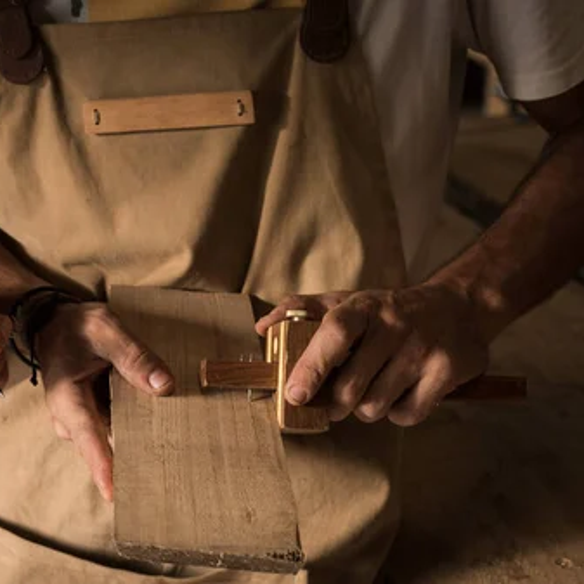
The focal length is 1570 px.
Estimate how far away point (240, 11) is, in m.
1.163
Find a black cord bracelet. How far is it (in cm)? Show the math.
Location: (35, 321)
Endpoints: (19, 359), (49, 286)
Size in pixels = √((49 - 19)² + (359 - 286)²) = 79 px
Physical size ≈ 5.9 cm
Depth = focal length · physical size / size in pixels = 1570 · 5.9 / 79 = 117.3 cm
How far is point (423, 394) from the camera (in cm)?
109.7
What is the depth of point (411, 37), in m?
1.189
